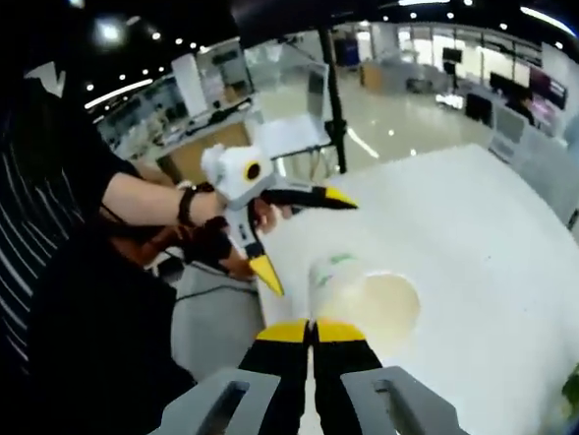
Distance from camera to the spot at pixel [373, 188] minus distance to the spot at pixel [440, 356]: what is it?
37.6 cm
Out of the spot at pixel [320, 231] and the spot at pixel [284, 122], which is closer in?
the spot at pixel [320, 231]
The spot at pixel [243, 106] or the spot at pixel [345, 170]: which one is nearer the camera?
the spot at pixel [345, 170]
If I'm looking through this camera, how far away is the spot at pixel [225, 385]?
4.8 cm
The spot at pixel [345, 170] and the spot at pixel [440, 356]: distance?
76.2 cm
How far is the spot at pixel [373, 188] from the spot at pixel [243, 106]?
173.4 cm
